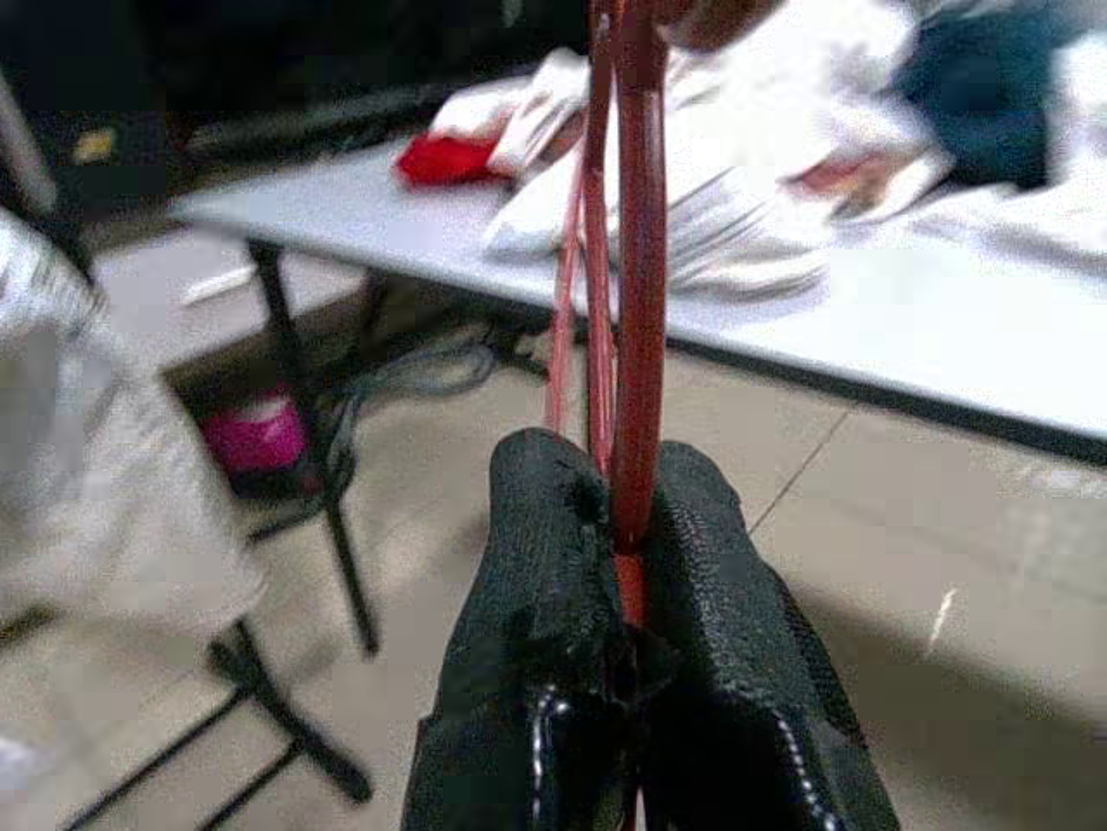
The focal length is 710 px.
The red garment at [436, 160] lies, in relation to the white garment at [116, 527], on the right side of it in the image.
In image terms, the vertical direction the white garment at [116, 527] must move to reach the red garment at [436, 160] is up.
